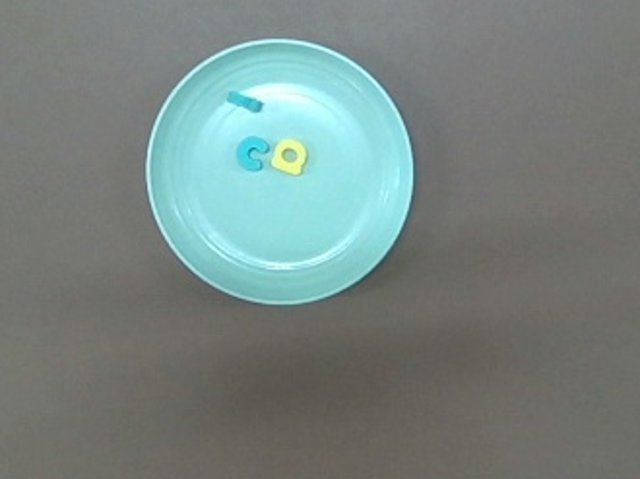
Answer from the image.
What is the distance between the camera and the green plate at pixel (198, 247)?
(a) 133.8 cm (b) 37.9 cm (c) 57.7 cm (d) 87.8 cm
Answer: c
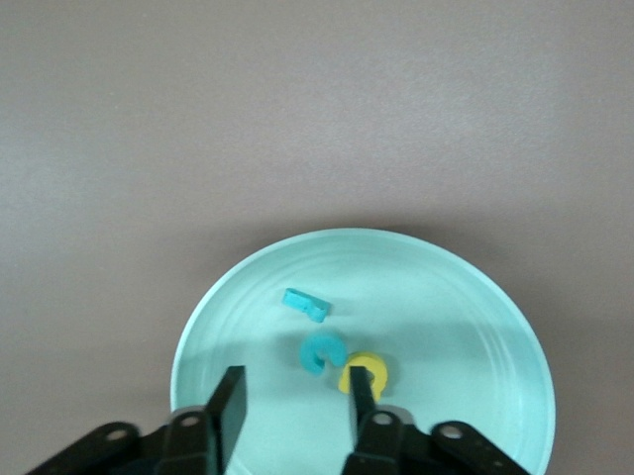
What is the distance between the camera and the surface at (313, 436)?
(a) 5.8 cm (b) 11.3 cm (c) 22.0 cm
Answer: c
